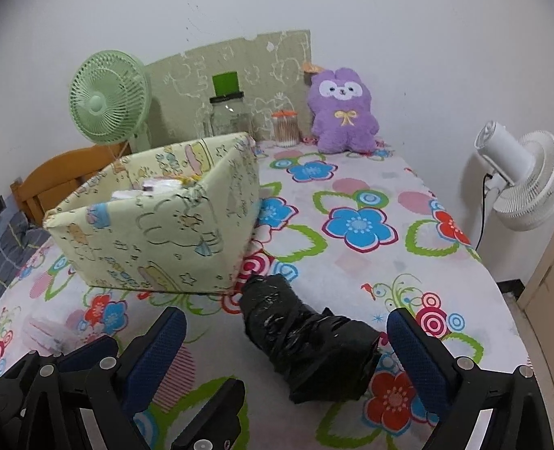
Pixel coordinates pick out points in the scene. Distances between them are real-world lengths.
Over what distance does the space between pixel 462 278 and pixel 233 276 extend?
20.2 cm

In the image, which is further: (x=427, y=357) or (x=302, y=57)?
(x=302, y=57)

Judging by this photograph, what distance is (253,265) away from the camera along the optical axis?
0.230m

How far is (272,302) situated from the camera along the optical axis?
15.2 centimetres

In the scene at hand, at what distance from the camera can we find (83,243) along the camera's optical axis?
0.177m

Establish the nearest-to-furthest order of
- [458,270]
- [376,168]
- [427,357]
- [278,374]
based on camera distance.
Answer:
[427,357] → [278,374] → [458,270] → [376,168]

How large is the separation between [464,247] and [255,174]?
245 mm

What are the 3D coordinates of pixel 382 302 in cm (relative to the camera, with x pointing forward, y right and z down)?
(17.3, 8.1, 5.9)

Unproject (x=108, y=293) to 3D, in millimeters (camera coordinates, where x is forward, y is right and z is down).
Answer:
(215, -180, 70)

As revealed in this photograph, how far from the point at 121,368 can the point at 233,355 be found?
0.104 meters

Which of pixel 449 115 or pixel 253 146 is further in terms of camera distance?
pixel 449 115

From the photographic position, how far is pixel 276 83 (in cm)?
54.1

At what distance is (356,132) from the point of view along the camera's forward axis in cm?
44.4

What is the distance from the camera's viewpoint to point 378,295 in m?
0.179

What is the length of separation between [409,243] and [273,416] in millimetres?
199

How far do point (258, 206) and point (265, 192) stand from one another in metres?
0.067

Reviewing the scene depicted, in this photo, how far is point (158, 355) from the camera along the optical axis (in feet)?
0.259

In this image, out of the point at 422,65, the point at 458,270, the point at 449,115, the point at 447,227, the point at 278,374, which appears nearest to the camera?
the point at 278,374

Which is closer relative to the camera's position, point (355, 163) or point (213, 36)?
point (355, 163)

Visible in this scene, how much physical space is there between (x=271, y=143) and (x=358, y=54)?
31.7 centimetres

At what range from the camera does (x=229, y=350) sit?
157 millimetres

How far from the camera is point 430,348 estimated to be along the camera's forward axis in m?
0.068

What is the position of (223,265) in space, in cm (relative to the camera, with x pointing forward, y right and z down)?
(18.0, -3.9, 2.9)
